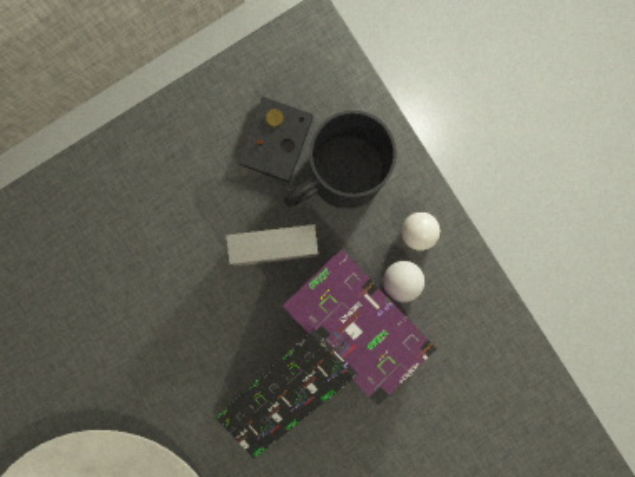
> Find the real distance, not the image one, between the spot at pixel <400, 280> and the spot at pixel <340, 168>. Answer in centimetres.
13.9 centimetres
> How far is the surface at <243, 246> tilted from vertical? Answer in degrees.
90 deg
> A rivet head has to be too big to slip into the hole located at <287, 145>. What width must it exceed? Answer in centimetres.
1.5 centimetres
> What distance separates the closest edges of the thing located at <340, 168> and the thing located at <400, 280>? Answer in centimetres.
7.0 centimetres
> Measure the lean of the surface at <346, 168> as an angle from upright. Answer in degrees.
90 deg
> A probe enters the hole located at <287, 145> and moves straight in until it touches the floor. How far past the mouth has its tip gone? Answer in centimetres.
0.8 centimetres
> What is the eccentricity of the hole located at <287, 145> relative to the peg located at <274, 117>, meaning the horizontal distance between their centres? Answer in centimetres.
3.1 centimetres
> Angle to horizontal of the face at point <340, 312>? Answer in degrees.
0 deg
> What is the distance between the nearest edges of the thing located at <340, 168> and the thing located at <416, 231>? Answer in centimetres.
4.1 centimetres
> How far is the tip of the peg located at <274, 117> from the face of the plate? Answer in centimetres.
0.7 centimetres
